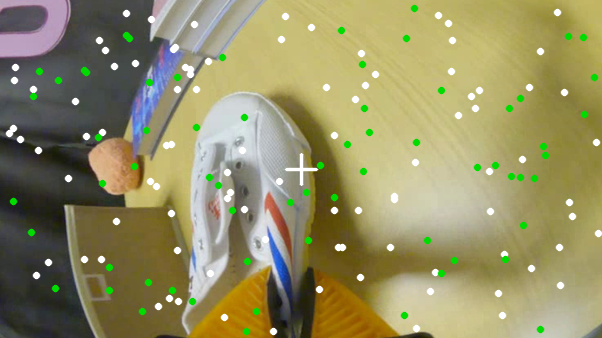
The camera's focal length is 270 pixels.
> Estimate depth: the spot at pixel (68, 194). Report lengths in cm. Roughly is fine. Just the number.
62
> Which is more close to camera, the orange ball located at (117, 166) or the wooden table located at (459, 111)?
wooden table
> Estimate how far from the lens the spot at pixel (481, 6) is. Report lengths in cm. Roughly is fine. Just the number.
11
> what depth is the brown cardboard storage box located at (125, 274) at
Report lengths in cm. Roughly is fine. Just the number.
25
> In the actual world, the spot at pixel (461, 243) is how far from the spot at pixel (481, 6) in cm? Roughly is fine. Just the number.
18
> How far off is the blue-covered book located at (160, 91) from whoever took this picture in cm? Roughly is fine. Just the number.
37
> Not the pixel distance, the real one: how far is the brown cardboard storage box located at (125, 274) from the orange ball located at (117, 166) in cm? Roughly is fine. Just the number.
33
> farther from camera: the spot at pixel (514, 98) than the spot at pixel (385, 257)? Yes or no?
no
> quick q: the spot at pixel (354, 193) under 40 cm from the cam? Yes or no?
yes
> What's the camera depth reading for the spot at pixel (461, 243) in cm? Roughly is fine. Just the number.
13
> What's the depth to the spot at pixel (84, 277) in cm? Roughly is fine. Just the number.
20
